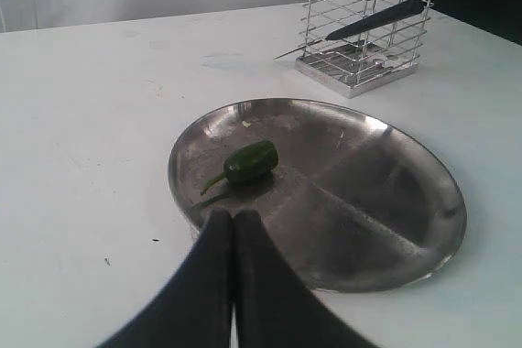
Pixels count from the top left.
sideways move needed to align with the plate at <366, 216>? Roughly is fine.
Right by 112 mm.

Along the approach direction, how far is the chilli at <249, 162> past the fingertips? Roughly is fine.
254 mm.

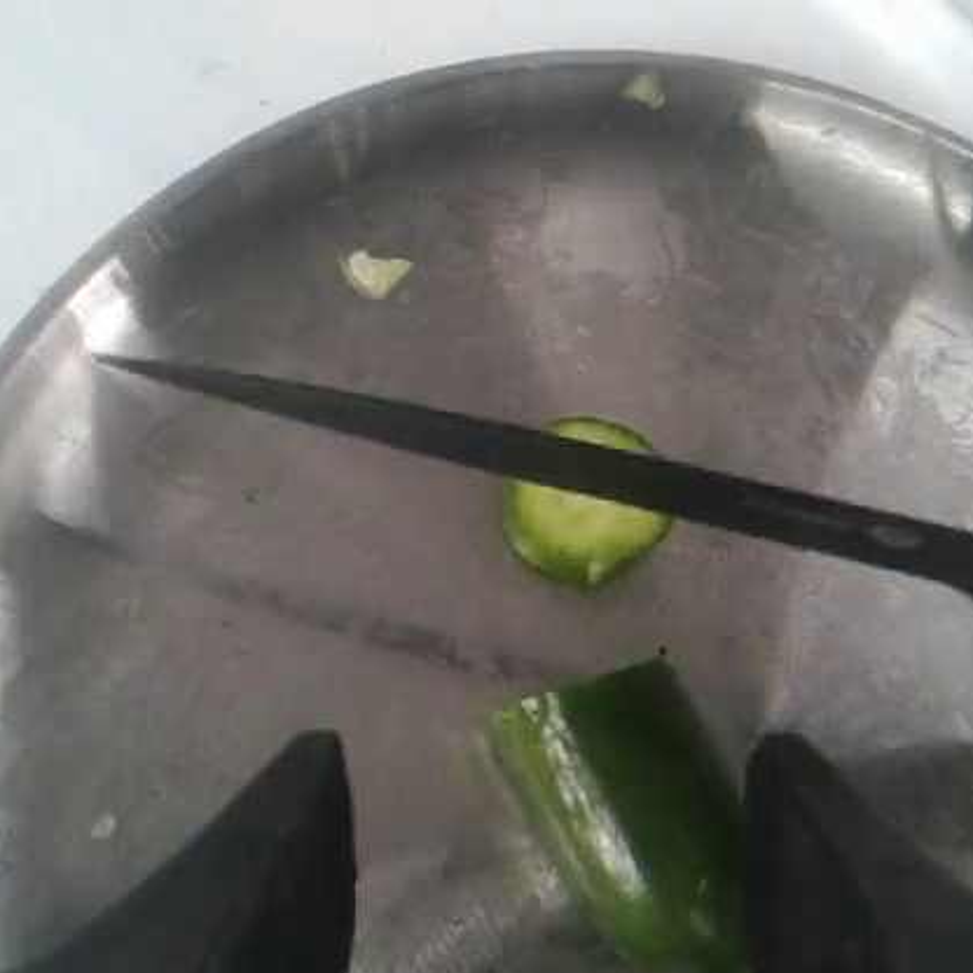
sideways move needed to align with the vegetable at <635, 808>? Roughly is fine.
Right by 11 mm.

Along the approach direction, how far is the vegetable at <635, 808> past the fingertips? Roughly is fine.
28 mm.

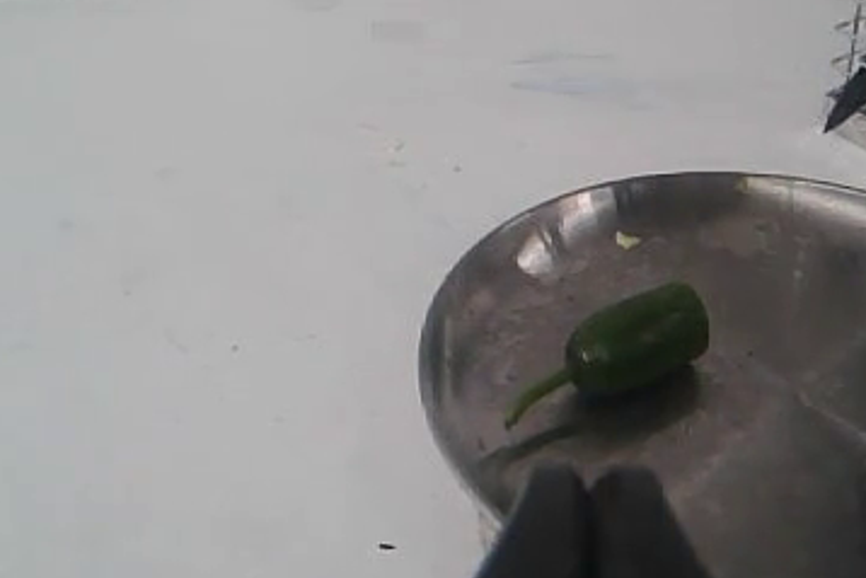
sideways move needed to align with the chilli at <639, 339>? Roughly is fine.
Right by 20 mm.

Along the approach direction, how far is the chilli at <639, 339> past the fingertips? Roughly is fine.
254 mm.

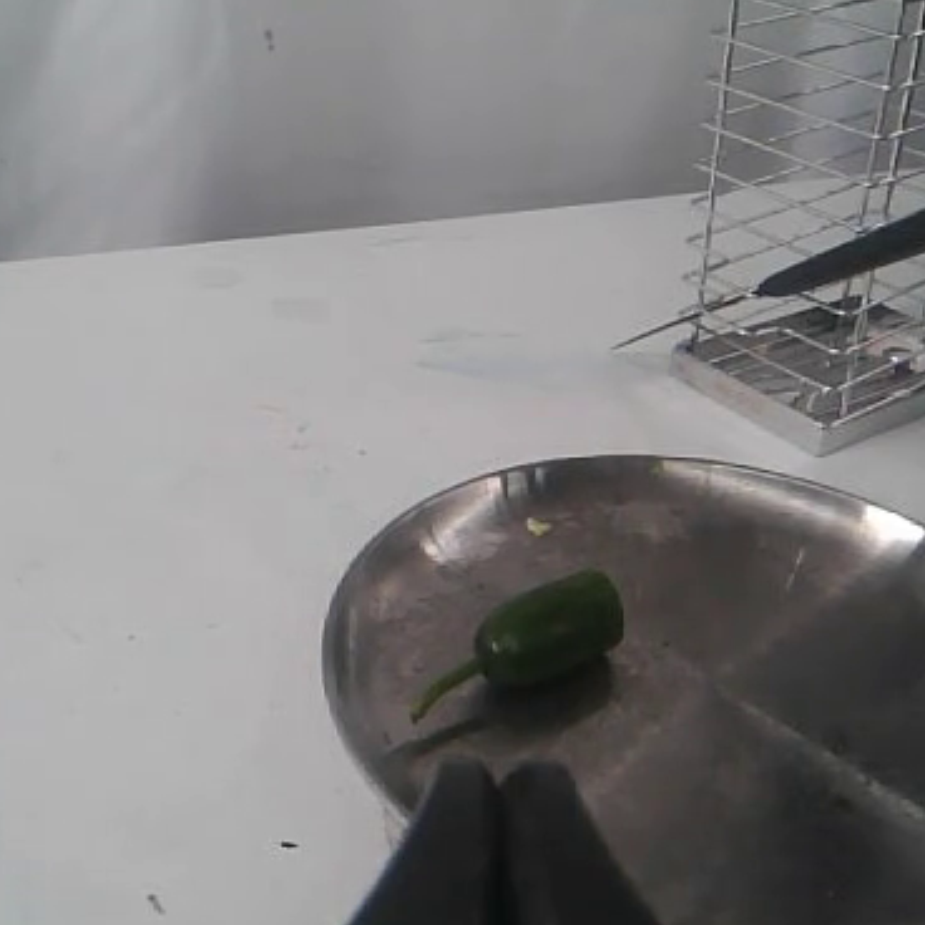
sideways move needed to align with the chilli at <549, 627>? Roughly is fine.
Right by 19 mm.

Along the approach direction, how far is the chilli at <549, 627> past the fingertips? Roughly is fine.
256 mm.

